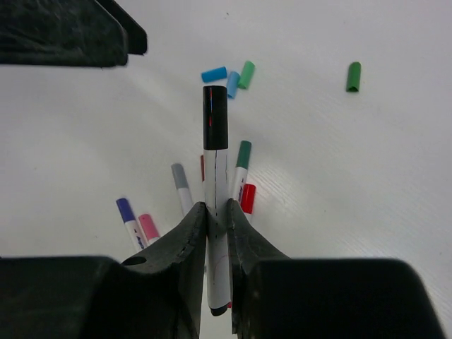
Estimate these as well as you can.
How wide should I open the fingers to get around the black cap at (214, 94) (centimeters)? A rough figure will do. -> Roughly 1cm
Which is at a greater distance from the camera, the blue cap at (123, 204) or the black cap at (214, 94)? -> The blue cap
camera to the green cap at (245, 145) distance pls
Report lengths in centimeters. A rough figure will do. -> Roughly 30cm
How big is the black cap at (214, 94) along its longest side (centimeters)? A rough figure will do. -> Roughly 3cm
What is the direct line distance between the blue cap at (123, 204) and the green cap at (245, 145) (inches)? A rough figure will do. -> Roughly 6in
